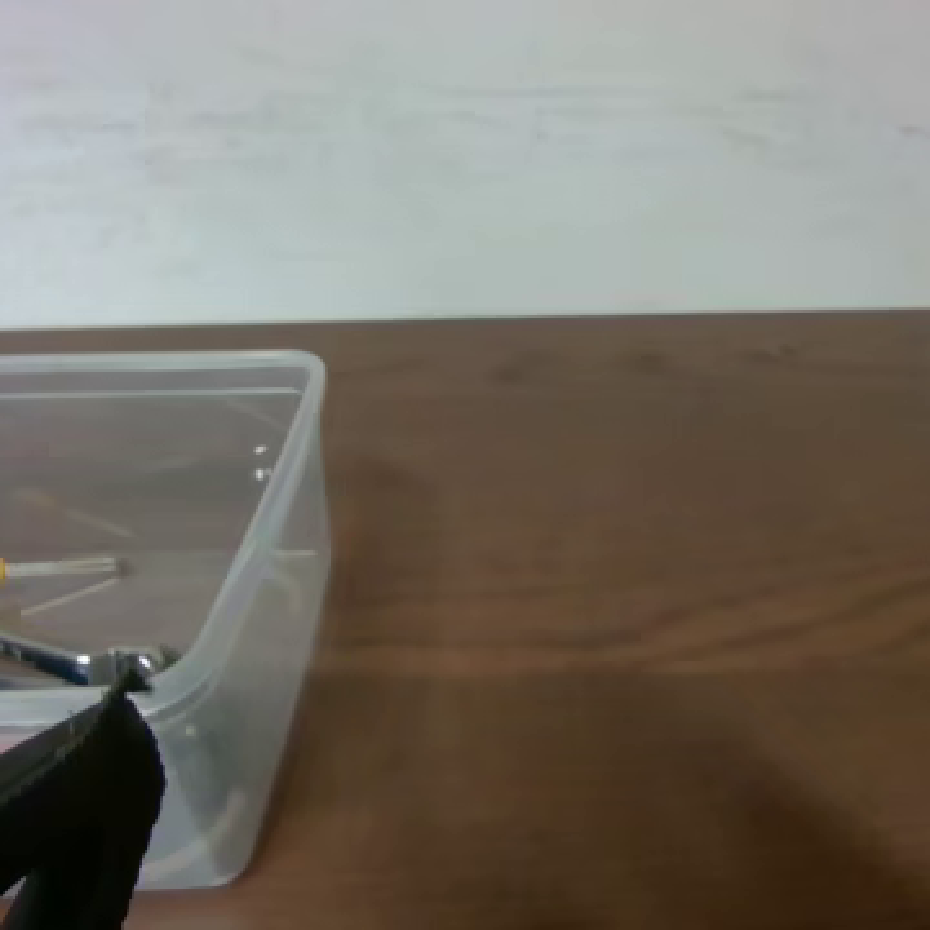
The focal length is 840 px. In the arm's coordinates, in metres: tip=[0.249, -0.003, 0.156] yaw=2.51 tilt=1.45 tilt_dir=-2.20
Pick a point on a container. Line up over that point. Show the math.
Container: at (50, 455)
Spot straight below the gripper: below the image
Gap right in the image ≈ -0.216 m
Gap up in the image ≈ 0.236 m
Image right, in the arm's axes = (cos(yaw), sin(yaw)) = (cos(2.51), sin(2.51)) = (-0.807, 0.590)
Image up, in the arm's axes = (-sin(yaw), cos(yaw)) = (-0.590, -0.807)
Move = gap right × image right + gap up × image up = -0.216 × (-0.807, 0.590) + 0.236 × (-0.590, -0.807) = (0.035, -0.318) m
New position = tip + move = (0.249, -0.003) + (0.035, -0.318) = (0.284, -0.321) m
Length of the move = √(0.035² + (-0.318)²) = 0.320 m
Lined up to begin with (within 0.02 m)? 0.320 ≥ 0.02, so no
